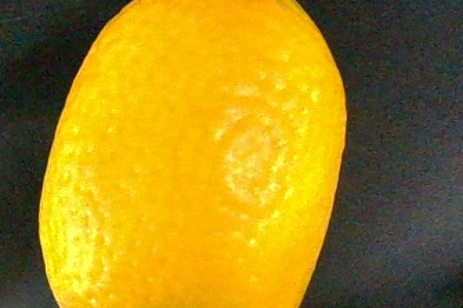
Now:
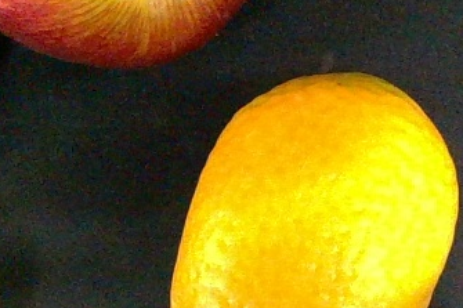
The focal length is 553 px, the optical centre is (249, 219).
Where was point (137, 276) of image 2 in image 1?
hidden
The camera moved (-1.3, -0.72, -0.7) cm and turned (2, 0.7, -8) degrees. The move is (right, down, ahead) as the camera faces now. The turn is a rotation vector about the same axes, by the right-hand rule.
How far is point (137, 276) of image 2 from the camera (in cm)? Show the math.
Same point in image 1: hidden, so can't triangulate
Estimated depth ≈ 15.4 cm
